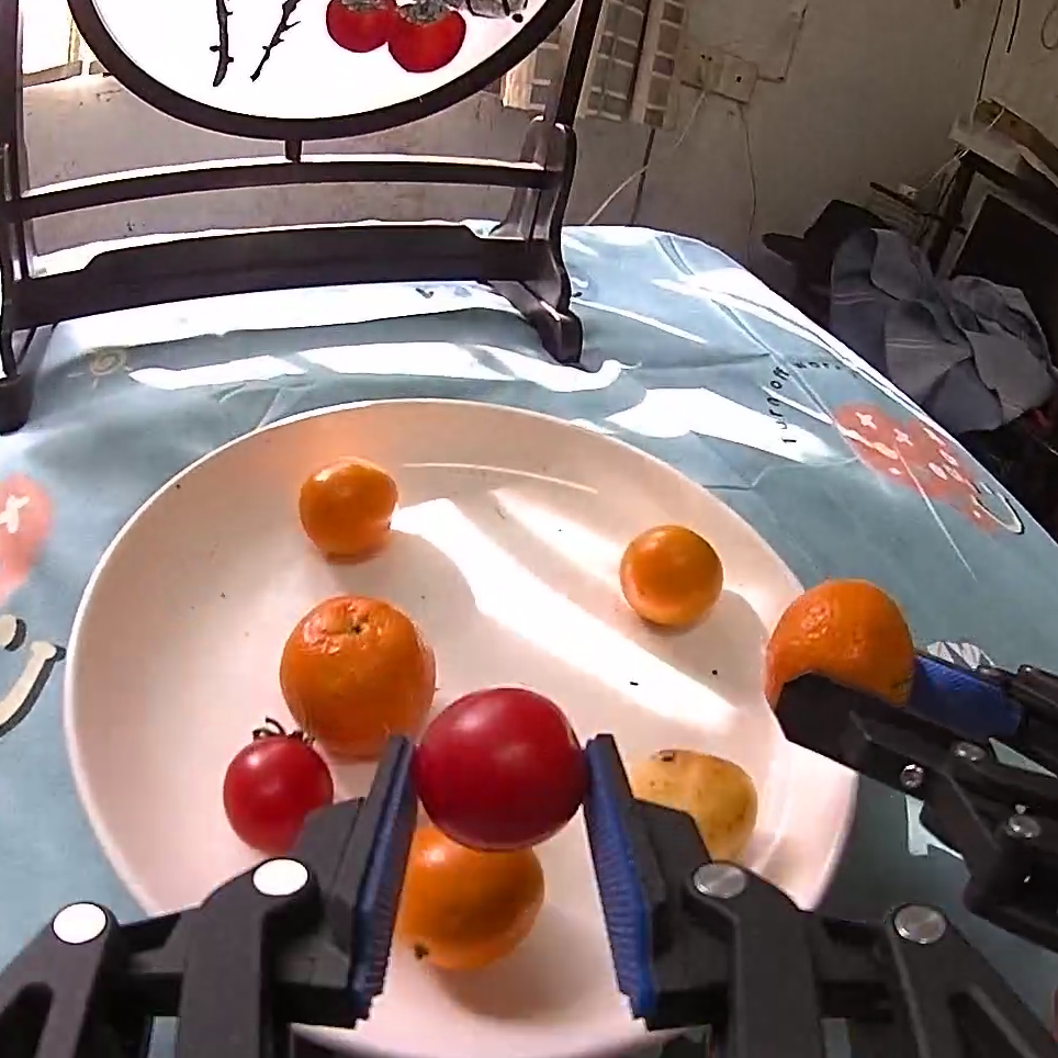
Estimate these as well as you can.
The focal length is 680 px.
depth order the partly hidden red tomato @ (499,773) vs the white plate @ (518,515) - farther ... white plate
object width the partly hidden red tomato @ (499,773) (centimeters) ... 3
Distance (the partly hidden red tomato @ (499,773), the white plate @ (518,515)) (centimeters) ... 19
